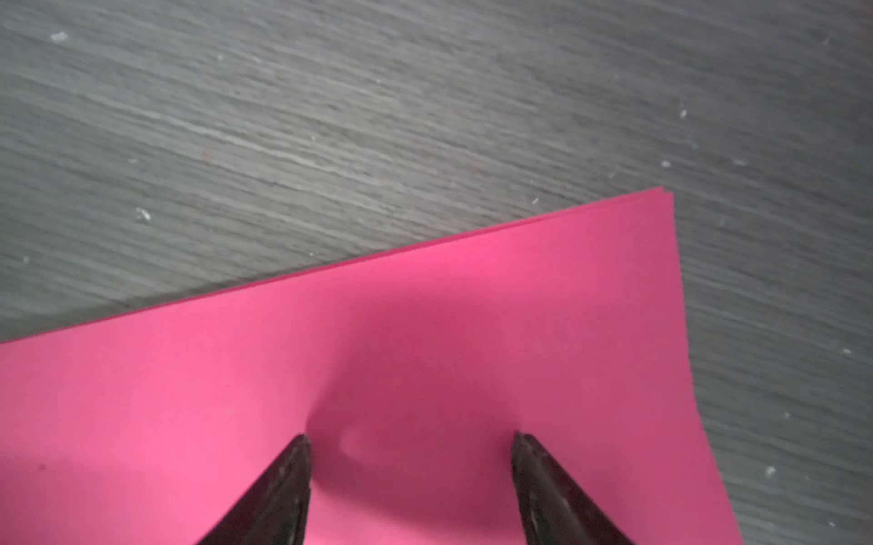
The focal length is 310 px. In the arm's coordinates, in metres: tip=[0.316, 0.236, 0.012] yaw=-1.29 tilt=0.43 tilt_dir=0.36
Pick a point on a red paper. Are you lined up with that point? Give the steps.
Red paper: pixel (425, 349)
Spot straight below the gripper: (423, 449)
Offset right in the image ≈ 0.001 m
Offset up in the image ≈ 0.031 m
Image right, in the arm's axes = (cos(yaw), sin(yaw)) = (cos(-1.29), sin(-1.29)) = (0.277, -0.961)
Image up, in the arm's axes = (-sin(yaw), cos(yaw)) = (0.961, 0.277)
Move = offset right · image right + offset up · image up = 0.001 · (0.277, -0.961) + 0.031 · (0.961, 0.277) = (0.030, 0.008) m
Goal = tip + move = (0.316, 0.236) + (0.030, 0.008) = (0.346, 0.244) m
Length of the move = √(0.030² + 0.008²) = 0.031 m
Lined up (within 0.02 m)? 0.031 ≥ 0.02, so no
